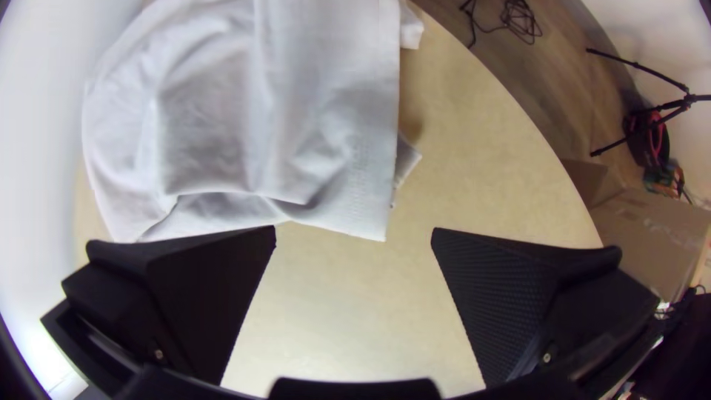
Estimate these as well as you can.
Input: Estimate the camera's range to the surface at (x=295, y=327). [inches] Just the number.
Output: 7.3
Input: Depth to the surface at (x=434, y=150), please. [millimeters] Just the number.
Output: 156
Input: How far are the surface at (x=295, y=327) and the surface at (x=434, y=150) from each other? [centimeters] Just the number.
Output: 18.2
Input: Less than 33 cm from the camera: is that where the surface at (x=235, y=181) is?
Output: Yes
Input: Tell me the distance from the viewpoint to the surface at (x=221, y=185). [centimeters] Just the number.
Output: 14.6
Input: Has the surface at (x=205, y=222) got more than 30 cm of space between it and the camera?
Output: No
